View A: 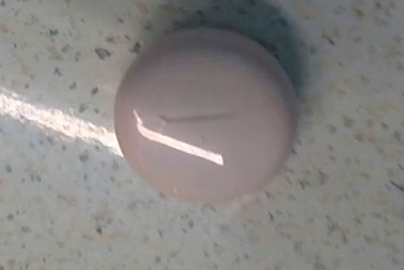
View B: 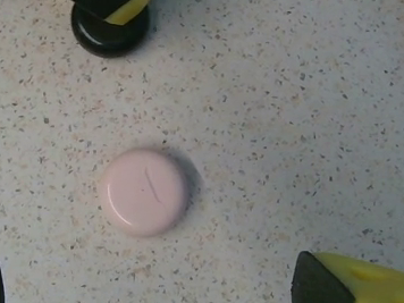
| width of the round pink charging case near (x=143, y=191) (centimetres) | 4.6 |
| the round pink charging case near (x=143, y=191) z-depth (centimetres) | 24.1 |
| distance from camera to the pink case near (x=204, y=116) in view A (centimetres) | 13.2 |
